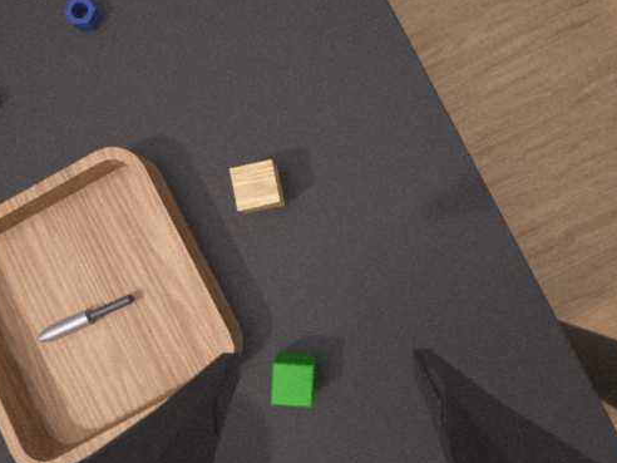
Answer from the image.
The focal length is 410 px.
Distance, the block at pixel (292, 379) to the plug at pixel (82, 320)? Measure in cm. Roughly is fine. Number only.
14
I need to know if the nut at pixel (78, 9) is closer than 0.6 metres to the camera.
Yes
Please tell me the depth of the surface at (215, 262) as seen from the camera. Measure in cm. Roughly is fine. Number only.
28
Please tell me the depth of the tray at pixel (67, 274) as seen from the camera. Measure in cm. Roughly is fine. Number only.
28
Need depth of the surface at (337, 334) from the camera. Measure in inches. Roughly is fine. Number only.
11
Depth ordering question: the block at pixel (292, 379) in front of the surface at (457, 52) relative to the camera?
Yes
